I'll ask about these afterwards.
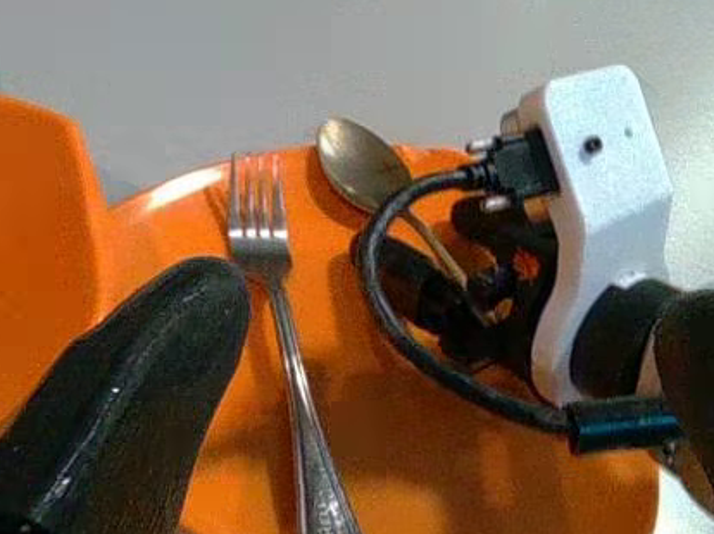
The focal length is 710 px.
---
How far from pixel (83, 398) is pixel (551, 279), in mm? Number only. 180
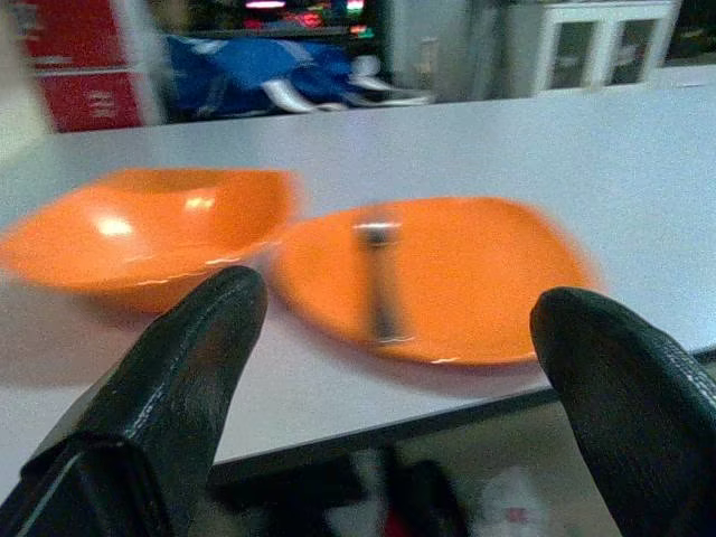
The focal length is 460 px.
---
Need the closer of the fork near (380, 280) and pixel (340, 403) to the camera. pixel (340, 403)
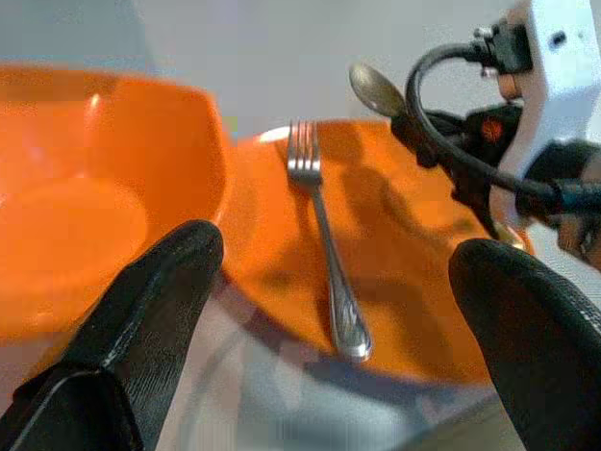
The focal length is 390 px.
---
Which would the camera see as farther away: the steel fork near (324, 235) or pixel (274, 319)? steel fork near (324, 235)
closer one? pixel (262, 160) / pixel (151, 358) pixel (151, 358)
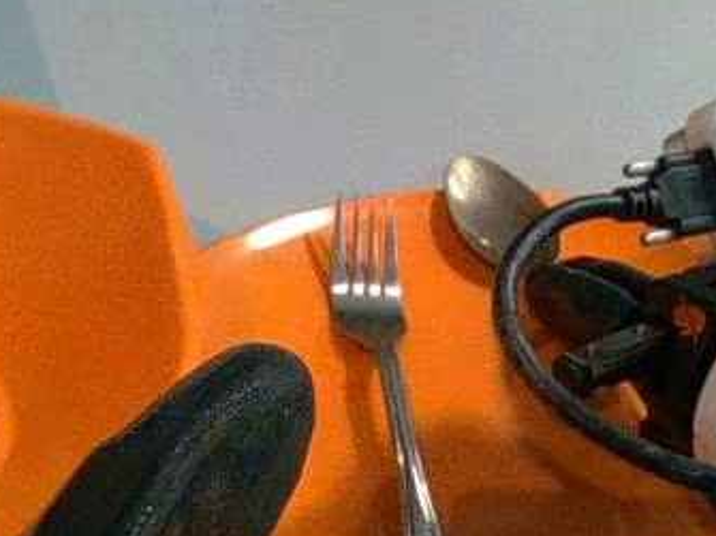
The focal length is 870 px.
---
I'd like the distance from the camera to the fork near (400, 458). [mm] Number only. 239
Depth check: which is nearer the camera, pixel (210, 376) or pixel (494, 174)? pixel (210, 376)
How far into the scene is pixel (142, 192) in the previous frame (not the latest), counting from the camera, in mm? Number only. 236
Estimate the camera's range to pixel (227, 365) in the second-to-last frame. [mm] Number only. 181
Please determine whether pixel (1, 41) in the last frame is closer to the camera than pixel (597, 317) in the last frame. no
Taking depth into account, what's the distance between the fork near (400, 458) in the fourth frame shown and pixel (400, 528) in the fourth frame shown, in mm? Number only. 20
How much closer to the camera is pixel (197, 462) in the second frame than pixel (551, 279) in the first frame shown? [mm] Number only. 153
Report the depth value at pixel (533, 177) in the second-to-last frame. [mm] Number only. 188
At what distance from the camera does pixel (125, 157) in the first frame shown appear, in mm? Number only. 312
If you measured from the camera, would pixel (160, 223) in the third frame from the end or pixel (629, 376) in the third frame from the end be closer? pixel (629, 376) in the third frame from the end
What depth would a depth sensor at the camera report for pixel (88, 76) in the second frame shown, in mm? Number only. 785
